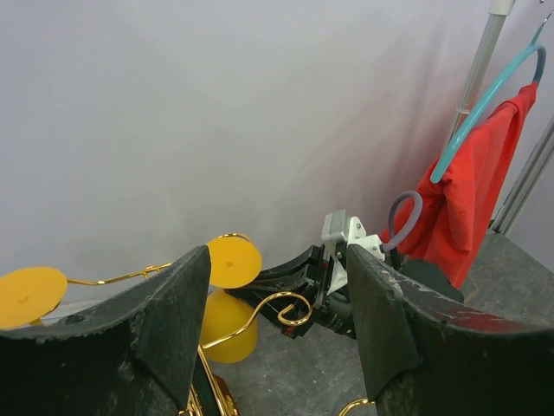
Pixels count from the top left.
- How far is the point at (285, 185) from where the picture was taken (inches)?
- 23.1 inches
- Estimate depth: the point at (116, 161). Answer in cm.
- 48.0 centimetres
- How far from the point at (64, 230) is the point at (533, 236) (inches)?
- 40.6 inches
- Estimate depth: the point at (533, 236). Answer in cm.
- 84.7 centimetres
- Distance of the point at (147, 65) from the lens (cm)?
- 42.0 centimetres
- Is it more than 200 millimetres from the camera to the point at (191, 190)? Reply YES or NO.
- YES
